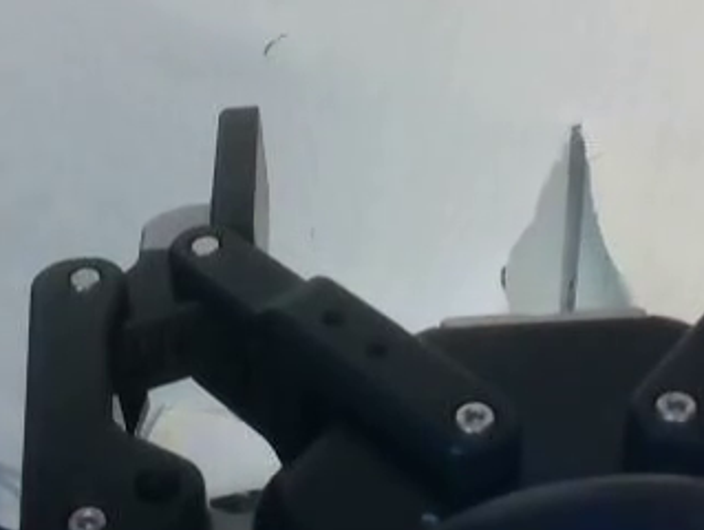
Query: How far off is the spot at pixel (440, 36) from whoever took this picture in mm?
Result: 638 mm.
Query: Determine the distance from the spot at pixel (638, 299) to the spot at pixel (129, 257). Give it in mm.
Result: 287 mm.
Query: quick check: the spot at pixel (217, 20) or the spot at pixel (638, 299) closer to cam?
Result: The spot at pixel (217, 20).
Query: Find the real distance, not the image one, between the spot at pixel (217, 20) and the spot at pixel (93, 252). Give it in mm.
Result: 178 mm.
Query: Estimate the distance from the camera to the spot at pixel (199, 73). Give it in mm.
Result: 661 mm.
